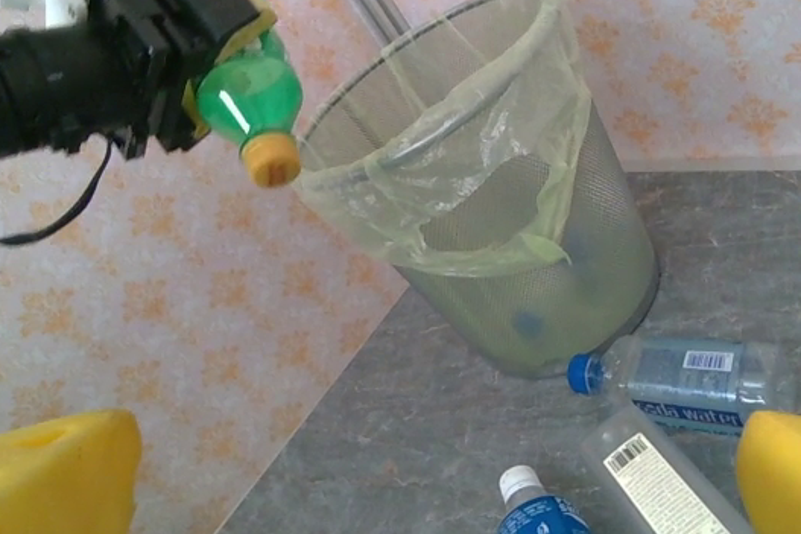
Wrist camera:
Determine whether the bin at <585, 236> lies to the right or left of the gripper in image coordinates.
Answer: Right.
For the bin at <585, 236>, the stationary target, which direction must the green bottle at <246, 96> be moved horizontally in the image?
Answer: Right.
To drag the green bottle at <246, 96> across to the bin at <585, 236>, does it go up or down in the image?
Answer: Down.
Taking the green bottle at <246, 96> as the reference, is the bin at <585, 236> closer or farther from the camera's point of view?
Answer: Farther.
